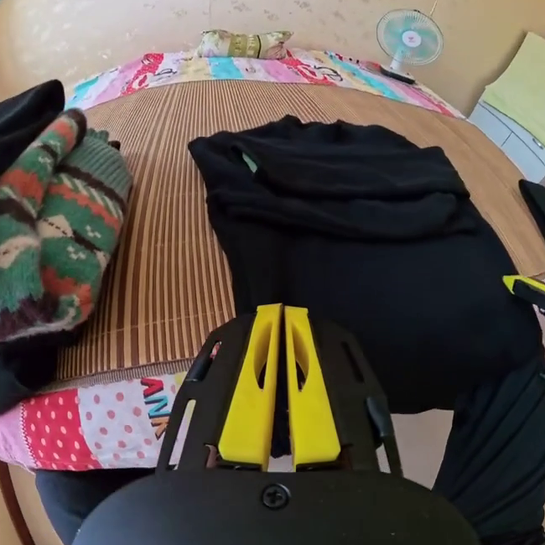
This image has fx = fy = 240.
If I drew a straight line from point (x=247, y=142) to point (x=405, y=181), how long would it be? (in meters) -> approx. 0.636 m
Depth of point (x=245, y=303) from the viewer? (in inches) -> approx. 23.2 in
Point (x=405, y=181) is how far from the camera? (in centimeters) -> approx. 82.0 cm
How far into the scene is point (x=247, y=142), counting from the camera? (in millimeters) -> approx. 889 mm
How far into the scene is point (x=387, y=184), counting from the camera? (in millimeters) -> approx. 793 mm
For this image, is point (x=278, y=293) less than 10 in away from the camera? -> no
